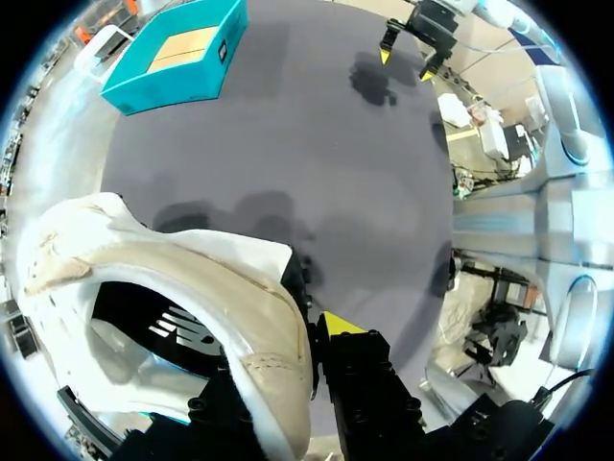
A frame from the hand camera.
<question>How far off is the surface at (414, 355) from whoever took this picture? (Unit: metres) Roughly is fine.</question>
<answer>roughly 0.47m</answer>
<question>Need the farther of the surface at (405, 343) and the surface at (460, 144) from the camera.</question>
<answer>the surface at (460, 144)</answer>
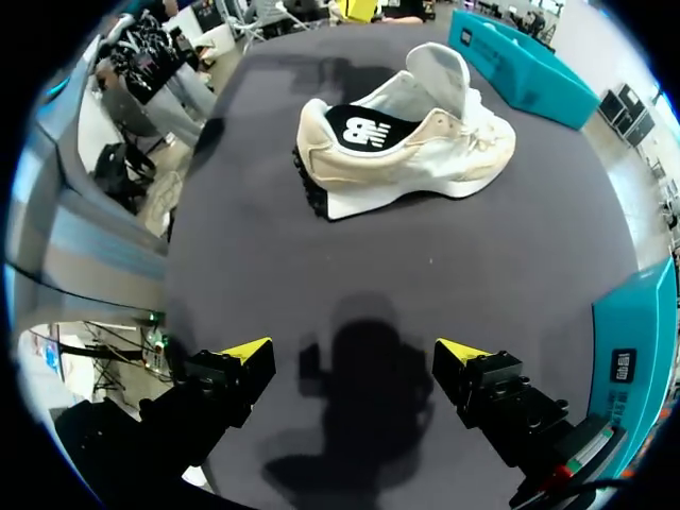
<question>How far off is the surface at (375, 213) from whoever took this picture? (Unit: metres) Roughly is fine.</question>
<answer>roughly 0.25m</answer>
<question>Need the farther of the surface at (465, 150) and the surface at (322, 132) from the camera.</question>
<answer>the surface at (465, 150)</answer>
